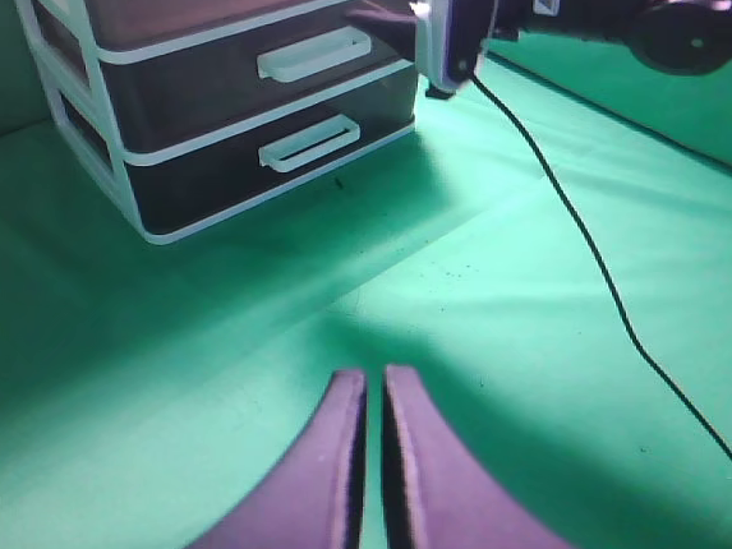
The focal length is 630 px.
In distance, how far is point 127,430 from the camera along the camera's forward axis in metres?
0.47

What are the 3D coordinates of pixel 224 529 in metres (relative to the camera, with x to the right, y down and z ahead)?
(-0.015, 0.027, 0.069)

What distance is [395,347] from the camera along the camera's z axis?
53.1 centimetres

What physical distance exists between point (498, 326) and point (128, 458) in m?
0.31

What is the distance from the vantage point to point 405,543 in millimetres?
75

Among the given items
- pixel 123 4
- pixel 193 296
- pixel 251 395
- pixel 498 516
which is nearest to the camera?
pixel 498 516

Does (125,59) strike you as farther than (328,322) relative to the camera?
No

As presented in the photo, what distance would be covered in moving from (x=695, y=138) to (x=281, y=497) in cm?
78.2

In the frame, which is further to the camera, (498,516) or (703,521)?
(703,521)

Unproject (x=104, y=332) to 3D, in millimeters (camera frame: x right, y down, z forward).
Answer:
(-215, 47, 521)

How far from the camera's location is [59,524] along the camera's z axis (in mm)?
420

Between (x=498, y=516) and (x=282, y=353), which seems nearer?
(x=498, y=516)

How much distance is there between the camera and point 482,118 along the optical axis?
2.517 feet

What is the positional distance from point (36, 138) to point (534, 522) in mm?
732

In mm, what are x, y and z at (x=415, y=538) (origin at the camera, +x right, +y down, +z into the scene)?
(5, 28, 69)

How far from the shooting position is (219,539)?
0.07m

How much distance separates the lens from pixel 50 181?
0.64 metres

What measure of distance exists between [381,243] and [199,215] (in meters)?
0.18

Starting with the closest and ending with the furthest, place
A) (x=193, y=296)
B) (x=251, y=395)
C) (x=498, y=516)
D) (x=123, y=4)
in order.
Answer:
(x=498, y=516)
(x=123, y=4)
(x=251, y=395)
(x=193, y=296)

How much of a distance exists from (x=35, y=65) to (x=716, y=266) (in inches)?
28.20

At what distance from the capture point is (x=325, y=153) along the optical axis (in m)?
0.61

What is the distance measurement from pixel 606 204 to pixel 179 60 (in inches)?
17.84

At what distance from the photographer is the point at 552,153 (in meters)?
0.73
